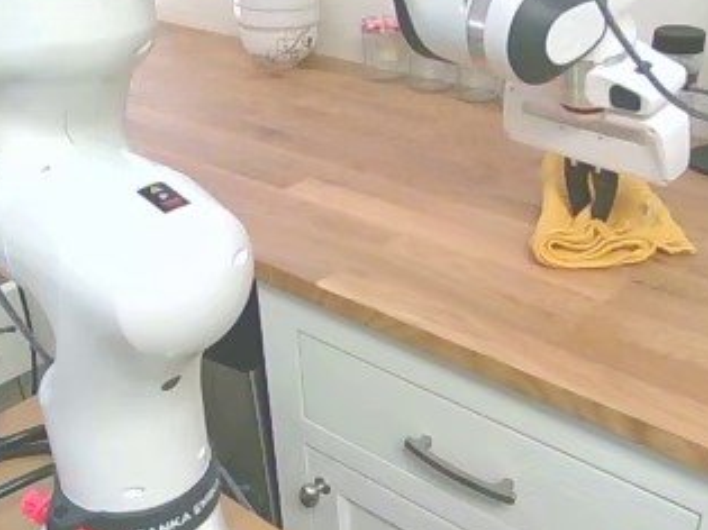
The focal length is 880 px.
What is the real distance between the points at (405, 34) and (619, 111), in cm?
20.8
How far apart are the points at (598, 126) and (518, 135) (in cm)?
10.4
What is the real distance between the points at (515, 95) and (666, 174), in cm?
17.7
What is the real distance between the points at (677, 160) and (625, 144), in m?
0.05
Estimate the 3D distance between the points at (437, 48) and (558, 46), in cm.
11.6
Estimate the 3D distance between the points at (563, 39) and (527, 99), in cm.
18.1
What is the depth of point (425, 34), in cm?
77.8
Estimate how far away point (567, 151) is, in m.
0.89
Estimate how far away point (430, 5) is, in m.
0.76
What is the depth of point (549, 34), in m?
0.70
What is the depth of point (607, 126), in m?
0.84
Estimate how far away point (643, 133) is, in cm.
81.8
